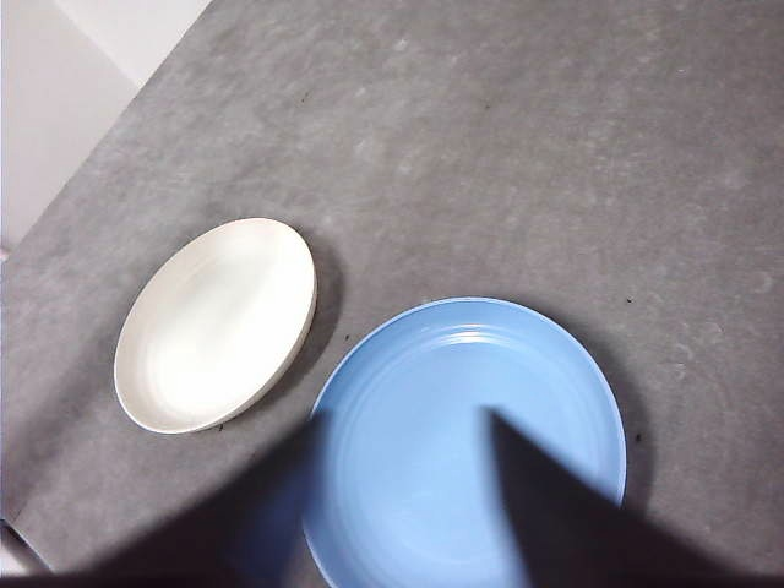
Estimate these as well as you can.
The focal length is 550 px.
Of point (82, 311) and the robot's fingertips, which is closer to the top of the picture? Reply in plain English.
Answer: Point (82, 311) is nearer the top of the picture than the robot's fingertips.
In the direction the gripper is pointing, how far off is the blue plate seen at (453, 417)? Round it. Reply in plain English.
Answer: Depth-wise, along the approach, the blue plate seen at (453, 417) lies in front of the fingers by 19cm.
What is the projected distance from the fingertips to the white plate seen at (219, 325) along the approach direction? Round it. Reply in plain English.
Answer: Only counting the approach direction, the white plate seen at (219, 325) is forward of the fingertip plane by 34cm.
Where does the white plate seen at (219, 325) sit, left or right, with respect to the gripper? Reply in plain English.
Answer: Compared with the jaws, the white plate seen at (219, 325) is off to the left.
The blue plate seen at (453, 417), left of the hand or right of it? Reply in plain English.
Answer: Measured against the claw, the blue plate seen at (453, 417) lies right.
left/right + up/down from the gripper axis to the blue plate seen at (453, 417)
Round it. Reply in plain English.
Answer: In the gripper's frame, pointing the fingers straight at the blue plate seen at (453, 417) calls for a shift of 3cm to the right and 13cm down.
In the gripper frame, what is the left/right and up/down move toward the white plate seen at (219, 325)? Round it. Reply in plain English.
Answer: The in-plane displacement from the gripper axis to the white plate seen at (219, 325) amounts to 16cm to the left and 13cm down.
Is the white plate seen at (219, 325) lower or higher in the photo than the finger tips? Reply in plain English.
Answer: The white plate seen at (219, 325) is higher in the photo.
